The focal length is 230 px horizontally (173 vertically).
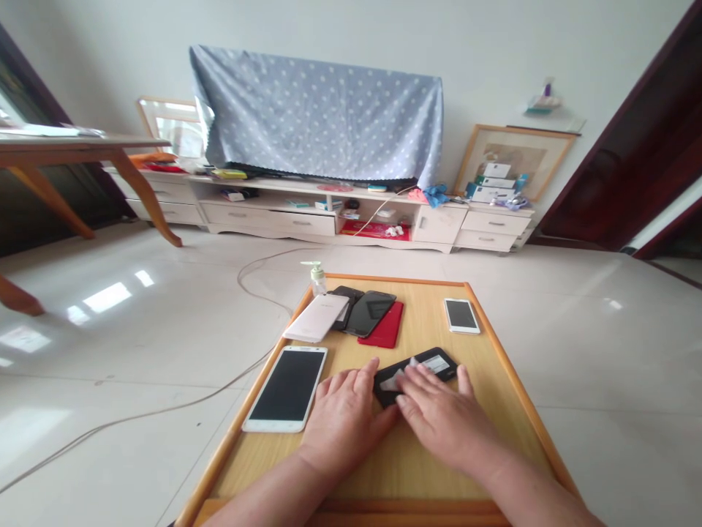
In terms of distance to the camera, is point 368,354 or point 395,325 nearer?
point 368,354

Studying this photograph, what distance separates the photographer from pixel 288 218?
1.773m

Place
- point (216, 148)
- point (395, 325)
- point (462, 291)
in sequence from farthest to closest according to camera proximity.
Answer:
point (216, 148) → point (462, 291) → point (395, 325)

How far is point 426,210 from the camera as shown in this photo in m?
1.526

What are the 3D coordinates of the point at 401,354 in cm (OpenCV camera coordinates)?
(9.5, 22.6, 41.6)

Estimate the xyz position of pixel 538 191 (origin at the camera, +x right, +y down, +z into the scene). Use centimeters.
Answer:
(153.1, -78.6, 169.9)

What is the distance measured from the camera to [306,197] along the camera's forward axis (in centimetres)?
189.4

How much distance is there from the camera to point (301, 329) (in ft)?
1.523

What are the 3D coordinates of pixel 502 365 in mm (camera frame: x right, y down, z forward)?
(277, 249, 377)

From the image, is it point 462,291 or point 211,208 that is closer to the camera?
point 462,291

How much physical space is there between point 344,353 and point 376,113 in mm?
1681

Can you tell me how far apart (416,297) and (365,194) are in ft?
4.304

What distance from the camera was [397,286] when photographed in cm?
62.3

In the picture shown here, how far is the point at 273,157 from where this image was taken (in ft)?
5.610

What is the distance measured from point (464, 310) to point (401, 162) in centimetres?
141.8

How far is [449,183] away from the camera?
5.897ft

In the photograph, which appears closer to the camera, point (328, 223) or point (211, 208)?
point (328, 223)

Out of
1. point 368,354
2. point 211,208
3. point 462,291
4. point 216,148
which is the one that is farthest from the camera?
point 211,208

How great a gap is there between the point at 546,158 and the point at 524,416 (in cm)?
213.9

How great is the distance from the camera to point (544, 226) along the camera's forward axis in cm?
194.9

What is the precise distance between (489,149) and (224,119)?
1701 mm

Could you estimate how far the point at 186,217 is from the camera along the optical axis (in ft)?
6.789

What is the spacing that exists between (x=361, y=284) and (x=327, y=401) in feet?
1.176
